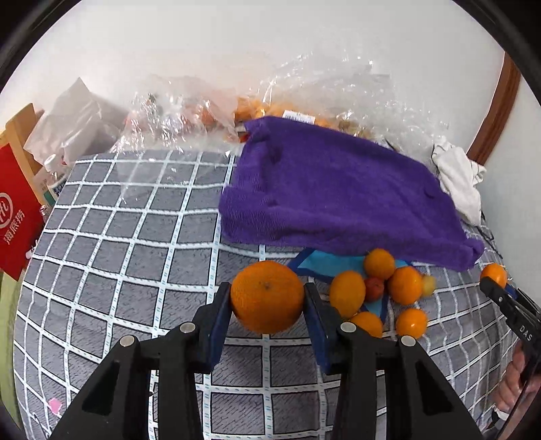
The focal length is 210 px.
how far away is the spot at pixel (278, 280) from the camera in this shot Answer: 10.4 centimetres
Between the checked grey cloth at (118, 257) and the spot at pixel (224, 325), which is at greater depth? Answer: the checked grey cloth at (118, 257)
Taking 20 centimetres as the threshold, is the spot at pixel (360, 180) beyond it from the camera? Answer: yes
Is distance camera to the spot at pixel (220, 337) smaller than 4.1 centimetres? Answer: no
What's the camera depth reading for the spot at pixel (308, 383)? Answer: 12.3 centimetres
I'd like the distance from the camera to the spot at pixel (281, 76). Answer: 30.4 centimetres
